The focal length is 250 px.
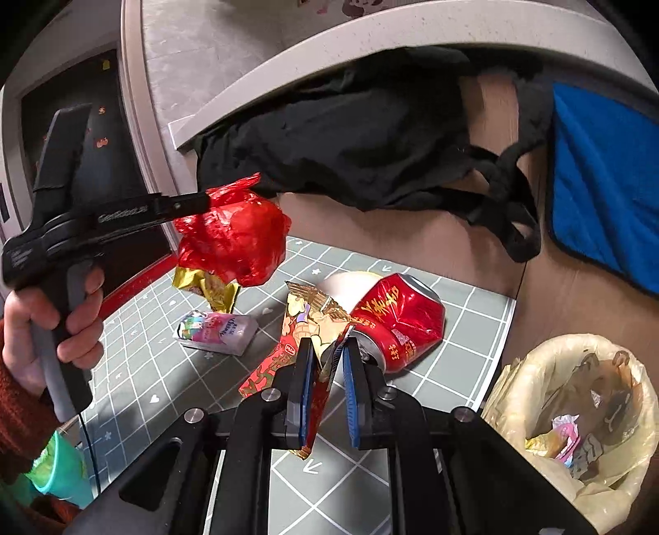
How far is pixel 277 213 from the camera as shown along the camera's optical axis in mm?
215

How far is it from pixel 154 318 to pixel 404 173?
0.449 m

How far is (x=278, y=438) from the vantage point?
6.3 centimetres

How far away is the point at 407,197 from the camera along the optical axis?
270 millimetres

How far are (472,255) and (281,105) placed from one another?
0.350m

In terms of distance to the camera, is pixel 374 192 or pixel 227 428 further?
pixel 374 192

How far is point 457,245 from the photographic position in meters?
0.275

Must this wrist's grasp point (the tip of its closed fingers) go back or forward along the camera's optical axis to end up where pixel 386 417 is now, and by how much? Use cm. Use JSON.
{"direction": "back", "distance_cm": 6.0}

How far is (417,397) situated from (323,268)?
24.0cm

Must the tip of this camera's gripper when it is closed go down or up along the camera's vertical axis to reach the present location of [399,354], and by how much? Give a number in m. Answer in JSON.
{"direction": "down", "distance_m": 0.025}

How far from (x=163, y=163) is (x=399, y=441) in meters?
0.932

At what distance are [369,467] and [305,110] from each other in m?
0.403

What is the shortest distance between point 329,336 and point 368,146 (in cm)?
22.3

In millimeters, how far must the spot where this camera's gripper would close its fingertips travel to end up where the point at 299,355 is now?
30

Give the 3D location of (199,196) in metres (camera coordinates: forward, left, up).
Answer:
(0.184, 0.107, 0.069)

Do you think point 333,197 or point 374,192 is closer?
point 374,192

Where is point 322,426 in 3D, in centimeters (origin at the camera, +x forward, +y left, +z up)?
(19.0, 0.5, -12.6)

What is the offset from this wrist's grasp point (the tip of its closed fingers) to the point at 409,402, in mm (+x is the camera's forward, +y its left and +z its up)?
(-57, -25, -3)

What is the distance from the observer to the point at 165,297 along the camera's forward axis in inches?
16.56

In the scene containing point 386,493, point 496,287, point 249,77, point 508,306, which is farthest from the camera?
point 249,77

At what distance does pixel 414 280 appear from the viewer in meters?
0.240

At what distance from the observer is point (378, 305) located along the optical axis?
0.241m

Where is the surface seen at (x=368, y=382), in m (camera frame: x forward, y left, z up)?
(0.085, -0.014, -0.037)

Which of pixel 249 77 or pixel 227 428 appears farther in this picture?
pixel 249 77

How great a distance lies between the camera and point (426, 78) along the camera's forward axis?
0.574 ft

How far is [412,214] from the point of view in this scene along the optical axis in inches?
11.76

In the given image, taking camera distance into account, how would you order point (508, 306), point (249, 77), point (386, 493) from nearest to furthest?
1. point (386, 493)
2. point (508, 306)
3. point (249, 77)
